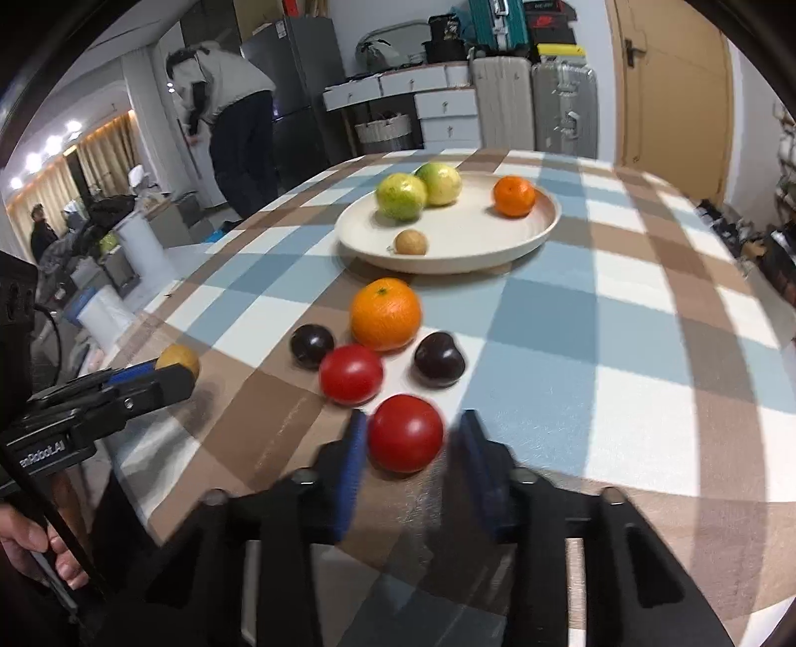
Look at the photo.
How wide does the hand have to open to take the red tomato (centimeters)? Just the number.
2.9

